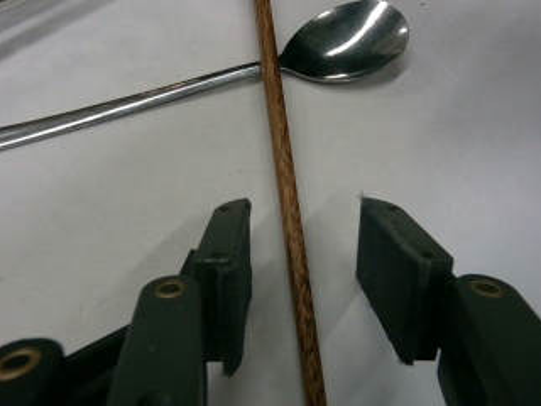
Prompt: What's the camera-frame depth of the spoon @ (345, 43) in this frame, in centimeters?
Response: Approx. 14 cm.

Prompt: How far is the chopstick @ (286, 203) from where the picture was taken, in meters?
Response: Approx. 0.12 m.

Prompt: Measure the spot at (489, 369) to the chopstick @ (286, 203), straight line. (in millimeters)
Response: Approx. 78 mm.

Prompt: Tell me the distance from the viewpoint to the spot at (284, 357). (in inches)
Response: Approx. 4 in.

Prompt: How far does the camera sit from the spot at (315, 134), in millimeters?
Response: Approx. 136 mm.

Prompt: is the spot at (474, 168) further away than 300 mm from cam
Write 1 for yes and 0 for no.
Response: 0

